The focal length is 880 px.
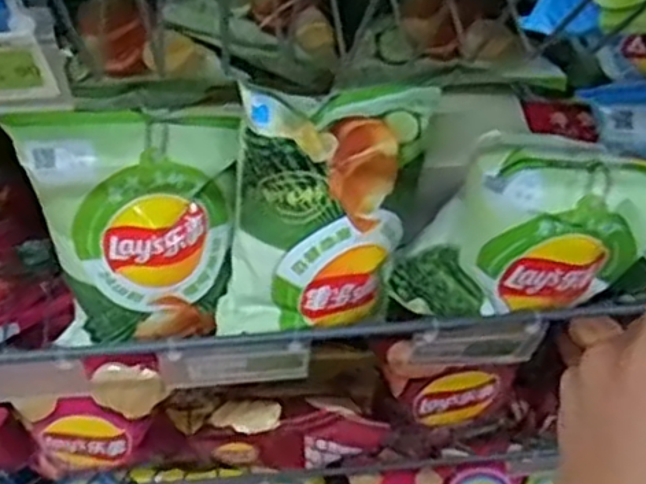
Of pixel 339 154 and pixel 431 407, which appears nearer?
pixel 339 154

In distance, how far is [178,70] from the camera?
601 millimetres

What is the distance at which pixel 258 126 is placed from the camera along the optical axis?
1.725 ft

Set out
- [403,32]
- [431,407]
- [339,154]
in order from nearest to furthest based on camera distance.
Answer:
[339,154]
[403,32]
[431,407]

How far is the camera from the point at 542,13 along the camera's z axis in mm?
433

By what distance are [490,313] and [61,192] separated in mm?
288

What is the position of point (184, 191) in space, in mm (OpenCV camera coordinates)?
(-89, -33, 557)

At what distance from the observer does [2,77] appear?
1.095 ft

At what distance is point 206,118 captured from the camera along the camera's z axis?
569mm

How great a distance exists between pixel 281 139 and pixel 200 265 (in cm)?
11.4

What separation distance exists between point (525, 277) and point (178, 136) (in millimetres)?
239

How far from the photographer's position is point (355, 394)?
0.905 metres

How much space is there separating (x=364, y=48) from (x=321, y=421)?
1.028 ft

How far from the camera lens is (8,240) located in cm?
72.8

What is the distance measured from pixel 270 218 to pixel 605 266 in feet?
0.721

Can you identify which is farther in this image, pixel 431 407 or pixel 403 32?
pixel 431 407

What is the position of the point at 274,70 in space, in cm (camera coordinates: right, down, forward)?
(-3.5, -12.5, 63.5)

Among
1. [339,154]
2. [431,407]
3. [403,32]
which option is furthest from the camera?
[431,407]

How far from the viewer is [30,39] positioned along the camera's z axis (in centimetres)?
31.4

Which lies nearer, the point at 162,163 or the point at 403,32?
the point at 162,163

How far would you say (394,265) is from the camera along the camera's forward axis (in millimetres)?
639

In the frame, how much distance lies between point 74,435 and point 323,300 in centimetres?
31.4

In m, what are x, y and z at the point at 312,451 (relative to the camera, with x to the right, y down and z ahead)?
(-0.011, 0.180, 0.766)
